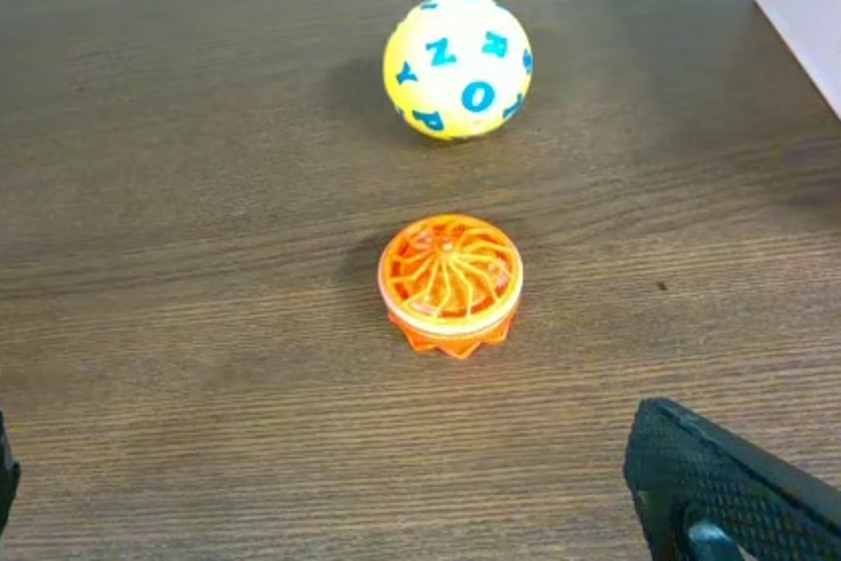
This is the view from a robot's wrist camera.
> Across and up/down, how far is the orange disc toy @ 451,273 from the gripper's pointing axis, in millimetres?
44 right, then 49 down
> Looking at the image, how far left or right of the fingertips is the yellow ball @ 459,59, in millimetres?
54 right
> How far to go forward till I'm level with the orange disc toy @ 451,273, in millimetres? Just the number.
125
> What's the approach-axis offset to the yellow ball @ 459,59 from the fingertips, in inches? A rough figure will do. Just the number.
8
